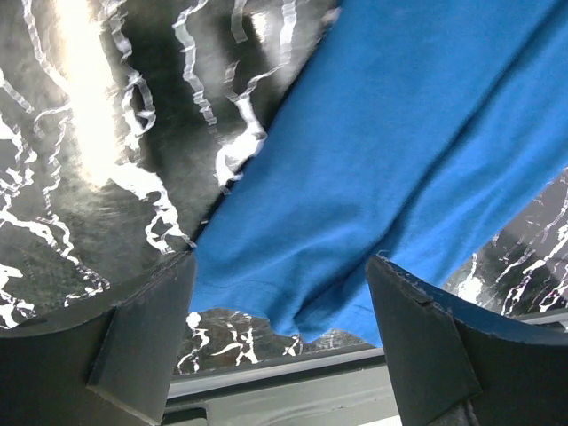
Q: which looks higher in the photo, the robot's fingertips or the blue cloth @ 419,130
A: The blue cloth @ 419,130 is higher in the photo.
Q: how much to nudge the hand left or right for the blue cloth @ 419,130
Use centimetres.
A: It's 7.8 cm right.
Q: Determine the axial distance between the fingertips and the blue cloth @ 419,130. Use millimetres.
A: About 83 mm.
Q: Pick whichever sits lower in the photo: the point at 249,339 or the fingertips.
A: In the photo, the point at 249,339 appears lower than the fingertips.
